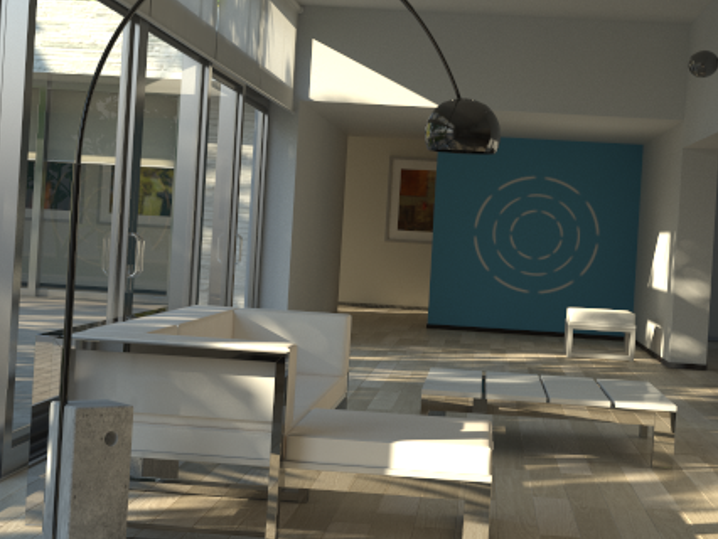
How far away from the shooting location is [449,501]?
597cm

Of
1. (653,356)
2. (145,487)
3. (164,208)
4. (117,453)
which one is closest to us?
(117,453)

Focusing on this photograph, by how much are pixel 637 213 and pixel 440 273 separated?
2.30 metres

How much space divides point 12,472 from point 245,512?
108 cm

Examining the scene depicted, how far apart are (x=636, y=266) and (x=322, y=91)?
4.91 meters

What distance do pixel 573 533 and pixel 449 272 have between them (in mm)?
11383

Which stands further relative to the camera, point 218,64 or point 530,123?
point 530,123

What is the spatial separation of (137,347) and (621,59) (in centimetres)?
909

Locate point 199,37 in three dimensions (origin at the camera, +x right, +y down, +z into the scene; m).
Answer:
(-0.97, -1.41, 9.06)

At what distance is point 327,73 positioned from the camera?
13420 millimetres

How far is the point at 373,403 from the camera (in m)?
9.20

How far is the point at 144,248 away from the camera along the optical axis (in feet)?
27.0

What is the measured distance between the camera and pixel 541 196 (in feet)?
54.8

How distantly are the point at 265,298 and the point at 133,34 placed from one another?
6062 millimetres

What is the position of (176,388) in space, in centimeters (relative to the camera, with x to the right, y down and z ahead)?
(-61, 39, 497)

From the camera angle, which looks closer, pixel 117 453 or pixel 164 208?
pixel 117 453

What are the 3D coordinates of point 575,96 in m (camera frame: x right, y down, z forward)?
(1.92, -1.54, 13.23)

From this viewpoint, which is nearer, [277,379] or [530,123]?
[277,379]

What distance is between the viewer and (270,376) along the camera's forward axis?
4.95 m

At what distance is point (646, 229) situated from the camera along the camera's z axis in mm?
15766

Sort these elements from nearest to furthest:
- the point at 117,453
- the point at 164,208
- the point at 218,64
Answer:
1. the point at 117,453
2. the point at 164,208
3. the point at 218,64

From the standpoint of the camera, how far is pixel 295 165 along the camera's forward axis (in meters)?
13.5

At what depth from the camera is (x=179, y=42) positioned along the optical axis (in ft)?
28.8
